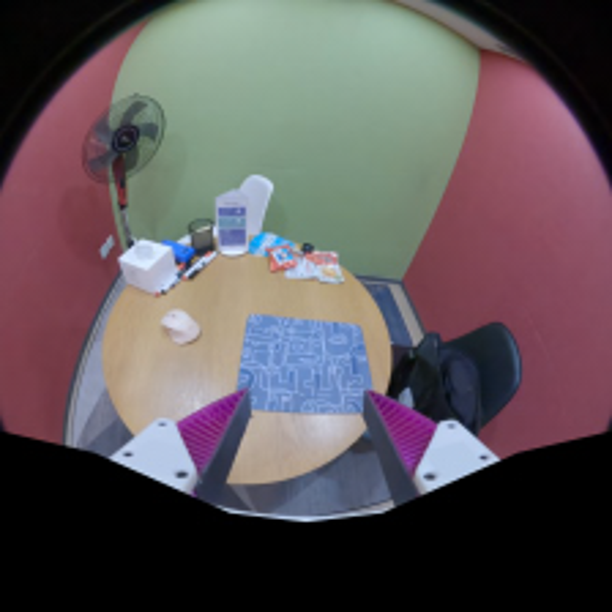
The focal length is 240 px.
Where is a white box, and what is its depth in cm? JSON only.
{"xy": [143, 263], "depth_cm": 52.8}
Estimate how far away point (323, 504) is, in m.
0.82
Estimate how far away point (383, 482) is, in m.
0.93
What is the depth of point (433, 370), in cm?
60.6
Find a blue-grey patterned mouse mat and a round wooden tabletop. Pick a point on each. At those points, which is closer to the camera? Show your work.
Blue-grey patterned mouse mat: pixel (301, 359), depth: about 53.9 cm
Round wooden tabletop: pixel (165, 383), depth: about 42.5 cm
Depths: 42.5 < 53.9
Closer to the camera: round wooden tabletop
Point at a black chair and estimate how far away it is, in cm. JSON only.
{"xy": [498, 367], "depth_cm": 61.3}
